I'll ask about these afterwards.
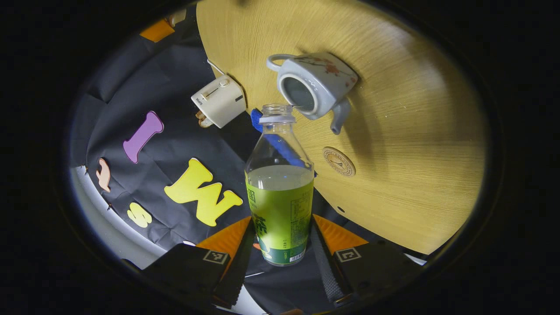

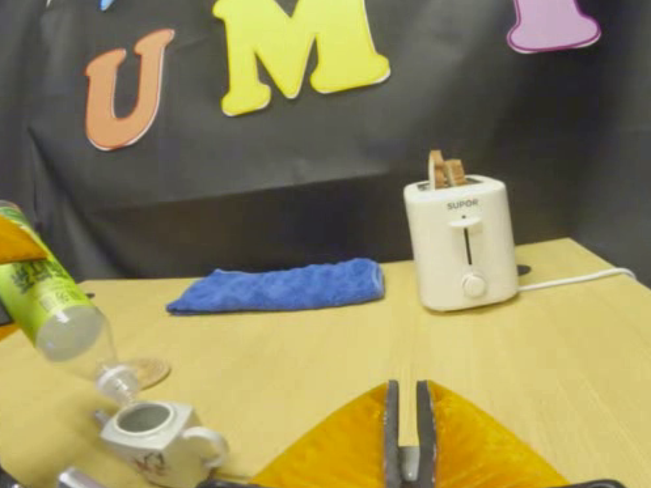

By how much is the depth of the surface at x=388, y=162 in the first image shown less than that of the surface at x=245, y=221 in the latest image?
62.3 cm.

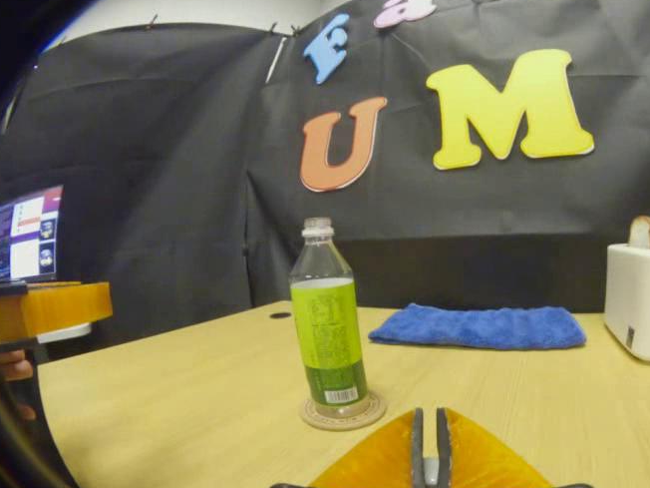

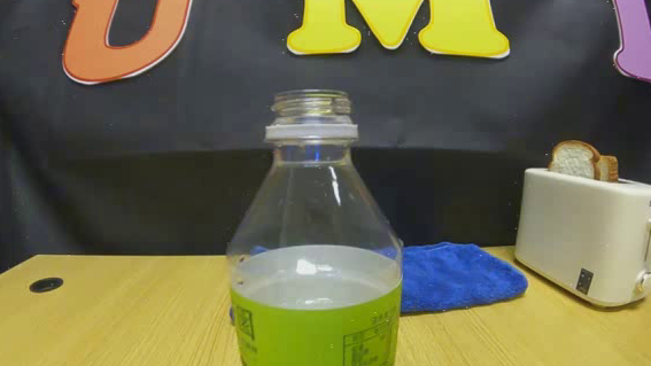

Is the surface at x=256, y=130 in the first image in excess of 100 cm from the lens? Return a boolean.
False

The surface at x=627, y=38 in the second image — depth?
Approx. 45.5 cm.

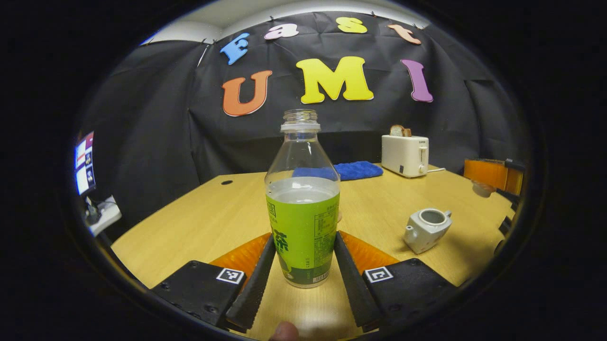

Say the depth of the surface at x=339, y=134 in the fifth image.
Approx. 59.2 cm.

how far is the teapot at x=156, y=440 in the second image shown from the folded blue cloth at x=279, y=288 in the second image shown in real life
Approx. 44.5 cm.

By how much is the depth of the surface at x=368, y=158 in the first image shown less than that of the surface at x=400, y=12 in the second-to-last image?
24.1 cm.

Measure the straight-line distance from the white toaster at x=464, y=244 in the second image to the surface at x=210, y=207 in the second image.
Approx. 55.2 cm.

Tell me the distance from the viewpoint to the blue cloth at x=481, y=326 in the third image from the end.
Approx. 44.2 cm.

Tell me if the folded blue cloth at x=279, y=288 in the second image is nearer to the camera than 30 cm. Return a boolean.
False

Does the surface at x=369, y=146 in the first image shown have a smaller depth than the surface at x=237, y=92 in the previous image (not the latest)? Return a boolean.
True

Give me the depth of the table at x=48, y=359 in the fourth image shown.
Approx. 21.1 cm.

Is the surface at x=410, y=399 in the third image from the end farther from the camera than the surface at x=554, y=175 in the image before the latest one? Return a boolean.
False

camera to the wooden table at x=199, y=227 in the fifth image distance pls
Approx. 25.6 cm.

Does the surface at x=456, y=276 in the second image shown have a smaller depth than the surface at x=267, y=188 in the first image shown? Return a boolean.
False

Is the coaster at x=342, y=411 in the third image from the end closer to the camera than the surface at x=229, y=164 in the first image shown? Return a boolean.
True

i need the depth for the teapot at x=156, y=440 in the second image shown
Approx. 20.9 cm.

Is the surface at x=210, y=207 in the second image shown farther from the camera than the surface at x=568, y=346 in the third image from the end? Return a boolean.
True

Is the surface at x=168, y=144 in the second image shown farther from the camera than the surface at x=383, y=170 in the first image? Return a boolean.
True

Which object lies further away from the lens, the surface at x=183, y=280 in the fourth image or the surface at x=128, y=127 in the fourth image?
The surface at x=128, y=127 in the fourth image.

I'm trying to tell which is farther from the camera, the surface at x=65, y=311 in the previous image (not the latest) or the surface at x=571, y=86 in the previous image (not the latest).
The surface at x=571, y=86 in the previous image (not the latest).

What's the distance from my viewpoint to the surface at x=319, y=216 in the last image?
Approx. 10.0 cm.

